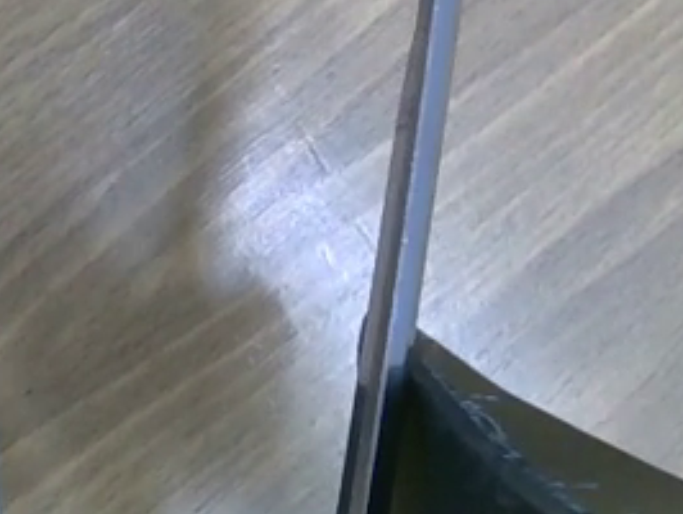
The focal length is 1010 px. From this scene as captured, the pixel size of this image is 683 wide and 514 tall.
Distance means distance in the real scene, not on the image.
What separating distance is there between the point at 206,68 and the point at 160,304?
4.2cm

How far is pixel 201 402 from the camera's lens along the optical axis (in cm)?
17.8

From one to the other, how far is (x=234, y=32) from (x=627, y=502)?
11.5 cm

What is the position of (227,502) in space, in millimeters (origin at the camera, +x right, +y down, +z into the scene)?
(-21, 44, 180)

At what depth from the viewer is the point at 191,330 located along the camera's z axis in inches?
6.95

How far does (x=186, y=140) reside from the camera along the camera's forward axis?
0.175 meters

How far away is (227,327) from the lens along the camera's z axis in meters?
0.179

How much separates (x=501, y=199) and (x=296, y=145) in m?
0.041

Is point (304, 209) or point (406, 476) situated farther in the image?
point (304, 209)

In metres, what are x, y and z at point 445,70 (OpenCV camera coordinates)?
(0.019, -0.034, 0.190)

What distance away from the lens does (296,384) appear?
183 millimetres

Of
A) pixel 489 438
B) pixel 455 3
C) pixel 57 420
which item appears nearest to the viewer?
pixel 489 438

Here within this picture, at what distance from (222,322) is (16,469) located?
4.4cm

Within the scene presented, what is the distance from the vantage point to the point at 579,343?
20.2cm

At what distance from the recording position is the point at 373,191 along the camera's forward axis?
0.186 metres

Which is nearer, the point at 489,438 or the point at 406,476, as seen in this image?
the point at 489,438

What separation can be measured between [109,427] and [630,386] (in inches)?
3.97

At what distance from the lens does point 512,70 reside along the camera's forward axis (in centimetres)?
19.4

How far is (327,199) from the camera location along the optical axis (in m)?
0.183

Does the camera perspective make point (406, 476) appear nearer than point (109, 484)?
Yes

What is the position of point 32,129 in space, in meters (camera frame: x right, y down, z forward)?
(-0.053, -0.022, 0.166)

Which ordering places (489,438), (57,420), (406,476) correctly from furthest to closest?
(57,420) > (406,476) > (489,438)

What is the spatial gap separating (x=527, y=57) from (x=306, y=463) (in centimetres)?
8.6
